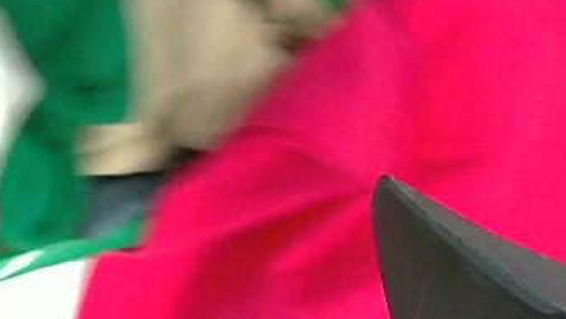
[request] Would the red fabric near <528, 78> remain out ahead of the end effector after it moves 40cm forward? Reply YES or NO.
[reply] NO
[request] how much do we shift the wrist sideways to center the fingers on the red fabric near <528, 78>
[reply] right 17.9cm
